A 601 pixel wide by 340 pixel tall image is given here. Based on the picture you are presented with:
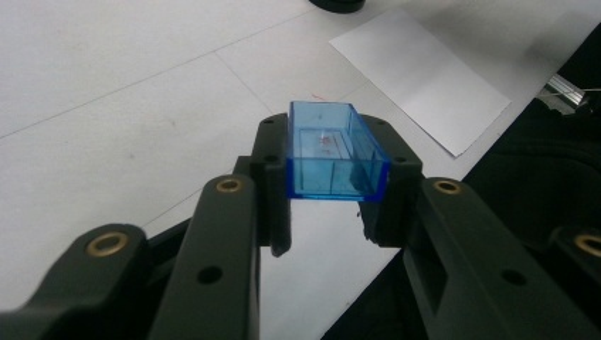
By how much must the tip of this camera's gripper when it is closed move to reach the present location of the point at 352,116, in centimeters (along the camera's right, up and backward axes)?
(1.6, 1.7, -1.6)

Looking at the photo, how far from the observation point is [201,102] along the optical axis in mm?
215

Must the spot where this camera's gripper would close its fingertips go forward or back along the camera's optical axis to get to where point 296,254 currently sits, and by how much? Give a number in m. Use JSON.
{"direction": "forward", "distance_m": 0.073}

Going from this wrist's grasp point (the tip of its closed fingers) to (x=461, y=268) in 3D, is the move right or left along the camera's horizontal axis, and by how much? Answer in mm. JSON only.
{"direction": "right", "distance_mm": 26}

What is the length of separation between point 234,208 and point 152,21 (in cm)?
23.4

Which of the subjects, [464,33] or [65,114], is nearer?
[65,114]

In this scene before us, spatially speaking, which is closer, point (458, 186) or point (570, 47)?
point (458, 186)

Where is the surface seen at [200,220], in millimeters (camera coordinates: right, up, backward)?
(-22, -11, -68)

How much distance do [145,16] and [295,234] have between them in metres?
0.209

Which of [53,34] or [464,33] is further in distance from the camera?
[464,33]

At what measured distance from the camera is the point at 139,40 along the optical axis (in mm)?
230

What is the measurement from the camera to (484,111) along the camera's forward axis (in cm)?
27.4

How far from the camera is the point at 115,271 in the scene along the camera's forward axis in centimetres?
5.5

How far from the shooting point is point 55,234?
0.518 feet

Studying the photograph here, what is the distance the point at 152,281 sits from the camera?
65 mm

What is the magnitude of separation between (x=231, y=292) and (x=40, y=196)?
172 millimetres

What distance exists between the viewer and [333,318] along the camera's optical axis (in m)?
0.168

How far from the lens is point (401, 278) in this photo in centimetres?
19.0

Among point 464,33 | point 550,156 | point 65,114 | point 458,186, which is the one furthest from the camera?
point 464,33

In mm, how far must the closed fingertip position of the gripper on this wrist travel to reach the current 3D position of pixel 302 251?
91

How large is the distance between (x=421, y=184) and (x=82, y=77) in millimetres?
226

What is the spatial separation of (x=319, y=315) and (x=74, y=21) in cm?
26.4

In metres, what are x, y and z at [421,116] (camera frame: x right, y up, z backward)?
(0.100, 0.044, -0.254)

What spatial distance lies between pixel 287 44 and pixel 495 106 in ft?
0.646

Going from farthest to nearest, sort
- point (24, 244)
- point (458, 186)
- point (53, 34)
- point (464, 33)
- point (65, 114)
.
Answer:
point (464, 33) → point (53, 34) → point (65, 114) → point (24, 244) → point (458, 186)

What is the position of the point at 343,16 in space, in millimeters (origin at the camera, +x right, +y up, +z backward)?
(41, 148, -295)

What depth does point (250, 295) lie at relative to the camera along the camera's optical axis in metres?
0.051
